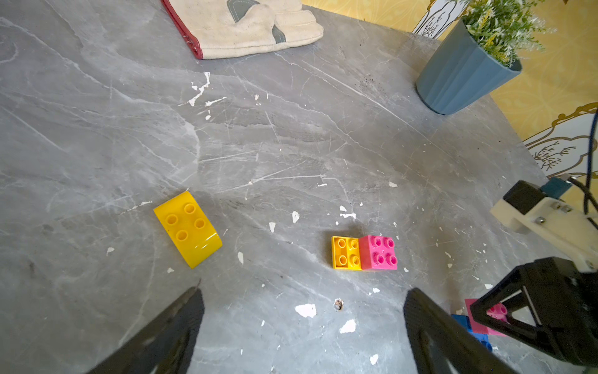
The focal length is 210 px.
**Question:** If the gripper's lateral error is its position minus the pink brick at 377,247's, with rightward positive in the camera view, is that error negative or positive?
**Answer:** Negative

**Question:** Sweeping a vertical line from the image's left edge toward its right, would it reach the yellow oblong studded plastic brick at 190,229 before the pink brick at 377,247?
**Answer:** Yes

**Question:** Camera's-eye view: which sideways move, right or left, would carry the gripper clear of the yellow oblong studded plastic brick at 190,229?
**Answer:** Right

